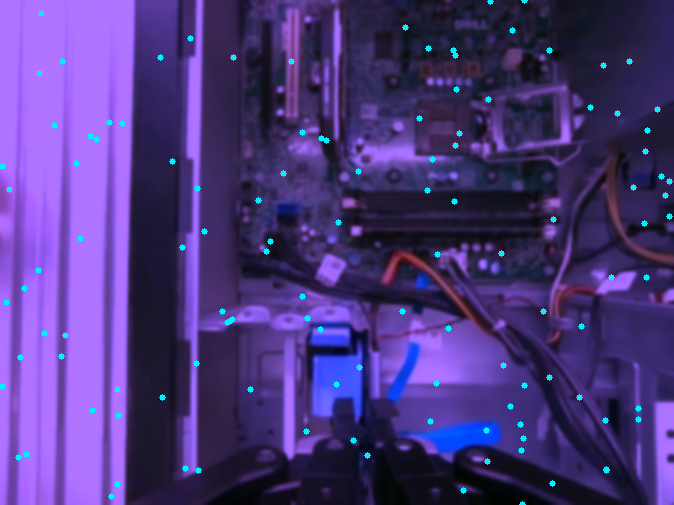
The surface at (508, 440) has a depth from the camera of 0.332 meters.
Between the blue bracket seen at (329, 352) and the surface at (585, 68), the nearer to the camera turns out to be the blue bracket seen at (329, 352).
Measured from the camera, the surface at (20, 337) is 0.349 meters away.
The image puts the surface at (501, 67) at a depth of 0.324 meters.
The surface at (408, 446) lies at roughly 0.117 meters from the camera.
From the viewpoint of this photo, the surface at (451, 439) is 0.207 meters away.
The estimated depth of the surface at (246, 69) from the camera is 0.331 meters.
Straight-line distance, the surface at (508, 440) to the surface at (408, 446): 0.262 meters.
